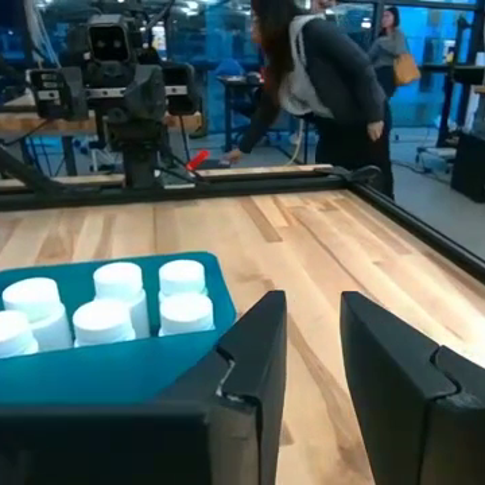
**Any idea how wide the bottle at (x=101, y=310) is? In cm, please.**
3.4

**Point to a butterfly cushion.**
Not in this picture

